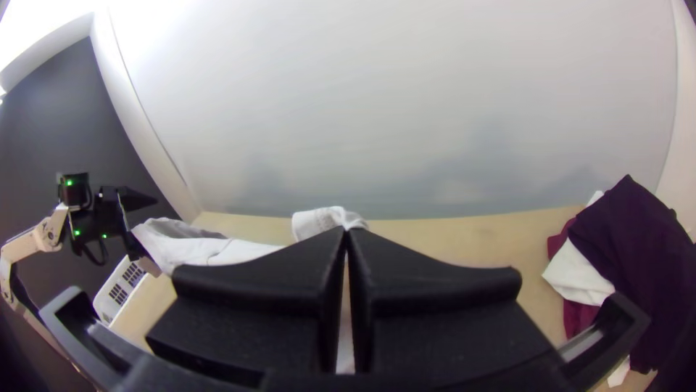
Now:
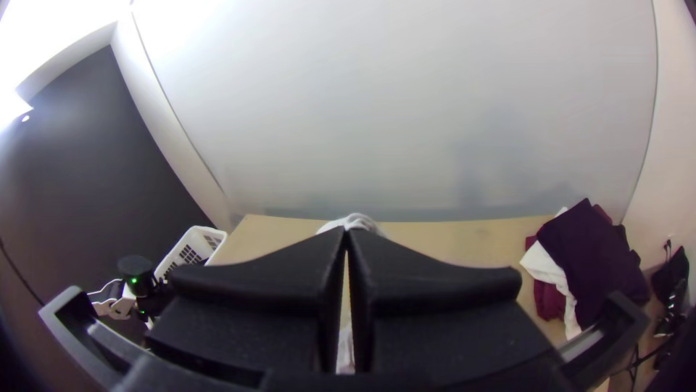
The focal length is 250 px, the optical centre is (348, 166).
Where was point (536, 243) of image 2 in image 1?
[567, 243]
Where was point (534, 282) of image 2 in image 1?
[565, 302]
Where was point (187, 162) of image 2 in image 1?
[155, 157]
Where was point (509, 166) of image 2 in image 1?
[516, 141]
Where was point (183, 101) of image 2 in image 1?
[145, 87]
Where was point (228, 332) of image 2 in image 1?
on the gripper
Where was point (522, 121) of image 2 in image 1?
[530, 75]
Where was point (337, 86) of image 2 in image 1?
[286, 44]
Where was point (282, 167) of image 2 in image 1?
[237, 154]
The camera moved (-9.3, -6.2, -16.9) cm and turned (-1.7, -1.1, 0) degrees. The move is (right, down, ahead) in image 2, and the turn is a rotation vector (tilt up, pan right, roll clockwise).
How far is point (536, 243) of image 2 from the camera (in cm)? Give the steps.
Match in image 1: (567, 243)
Lens distortion: too large to triangulate
Estimated depth ≈ 39.3 cm
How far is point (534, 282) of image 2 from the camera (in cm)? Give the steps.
Match in image 1: (565, 302)
Lens distortion: too large to triangulate
Estimated depth ≈ 36.6 cm
